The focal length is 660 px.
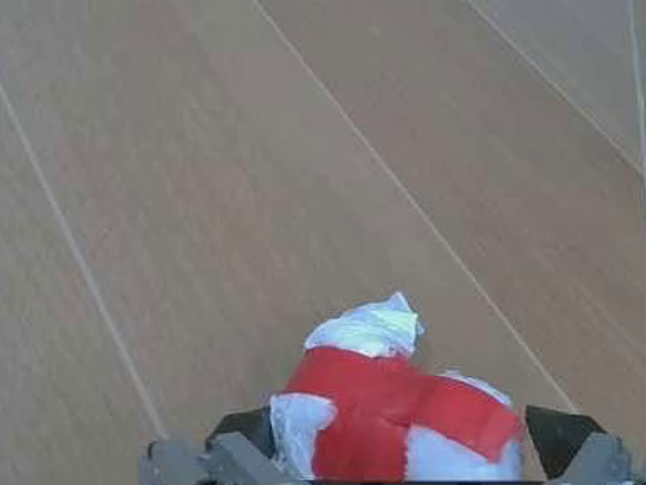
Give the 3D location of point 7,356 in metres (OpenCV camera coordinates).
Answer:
(-0.105, 0.038, 0.225)

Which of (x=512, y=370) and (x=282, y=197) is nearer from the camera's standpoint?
(x=512, y=370)

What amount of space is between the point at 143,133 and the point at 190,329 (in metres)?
0.104

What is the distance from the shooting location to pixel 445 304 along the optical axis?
0.273m

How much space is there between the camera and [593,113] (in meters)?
0.383

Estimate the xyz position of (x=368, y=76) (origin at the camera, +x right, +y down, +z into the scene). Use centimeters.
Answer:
(2.5, -9.0, 36.2)

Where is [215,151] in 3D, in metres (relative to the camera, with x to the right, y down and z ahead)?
(-0.048, -0.041, 0.303)

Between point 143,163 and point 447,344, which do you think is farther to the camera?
point 143,163

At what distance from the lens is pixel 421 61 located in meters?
0.381

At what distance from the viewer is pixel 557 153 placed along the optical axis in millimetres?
353

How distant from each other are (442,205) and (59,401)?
18.3 cm

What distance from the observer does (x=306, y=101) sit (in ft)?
1.108

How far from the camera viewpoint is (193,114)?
0.315 m

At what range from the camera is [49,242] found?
25.6cm

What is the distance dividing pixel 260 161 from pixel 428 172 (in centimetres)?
8.2

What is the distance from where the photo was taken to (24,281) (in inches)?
9.60

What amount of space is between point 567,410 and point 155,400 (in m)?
0.156

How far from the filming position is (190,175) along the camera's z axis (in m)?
0.291

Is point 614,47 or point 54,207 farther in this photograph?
point 614,47

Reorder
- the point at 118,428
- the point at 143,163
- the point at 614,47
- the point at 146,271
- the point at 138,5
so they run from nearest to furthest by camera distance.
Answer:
the point at 118,428 < the point at 146,271 < the point at 143,163 < the point at 138,5 < the point at 614,47

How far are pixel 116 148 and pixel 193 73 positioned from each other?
6.5 cm

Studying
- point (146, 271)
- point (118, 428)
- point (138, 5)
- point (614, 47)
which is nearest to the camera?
point (118, 428)
